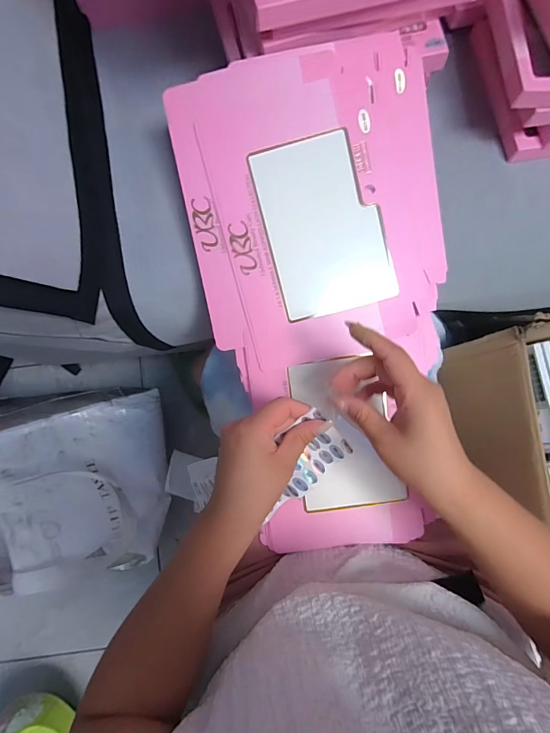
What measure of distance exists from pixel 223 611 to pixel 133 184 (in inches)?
17.81

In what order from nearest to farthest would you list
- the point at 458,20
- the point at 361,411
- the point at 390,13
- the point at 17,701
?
the point at 361,411
the point at 390,13
the point at 458,20
the point at 17,701

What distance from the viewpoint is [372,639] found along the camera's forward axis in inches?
9.92

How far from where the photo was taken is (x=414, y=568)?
363 millimetres

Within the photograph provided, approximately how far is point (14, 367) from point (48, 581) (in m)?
0.514

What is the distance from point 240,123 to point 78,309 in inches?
8.94

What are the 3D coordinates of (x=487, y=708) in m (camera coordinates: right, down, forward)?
(0.115, 0.186, 0.191)

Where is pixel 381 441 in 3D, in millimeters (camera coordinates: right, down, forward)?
(80, 57, 280)

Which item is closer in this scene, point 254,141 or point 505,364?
point 254,141

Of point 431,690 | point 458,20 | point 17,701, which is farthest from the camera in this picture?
point 17,701

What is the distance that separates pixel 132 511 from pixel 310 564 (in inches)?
14.98

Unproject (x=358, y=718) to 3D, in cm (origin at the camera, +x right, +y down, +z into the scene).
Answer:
(5.0, 21.1, 21.3)

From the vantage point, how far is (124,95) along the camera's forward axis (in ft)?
1.456

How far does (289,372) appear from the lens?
379 mm

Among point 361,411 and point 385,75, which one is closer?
point 361,411

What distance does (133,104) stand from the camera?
0.439 meters

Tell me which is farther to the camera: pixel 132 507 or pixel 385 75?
pixel 132 507

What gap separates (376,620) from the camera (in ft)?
0.853

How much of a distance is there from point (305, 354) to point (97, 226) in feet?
0.794

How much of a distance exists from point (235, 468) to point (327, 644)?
14.1cm

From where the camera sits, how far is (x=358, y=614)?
0.270 m

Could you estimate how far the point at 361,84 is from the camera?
0.358 meters

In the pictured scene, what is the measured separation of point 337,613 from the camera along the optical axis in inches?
10.90
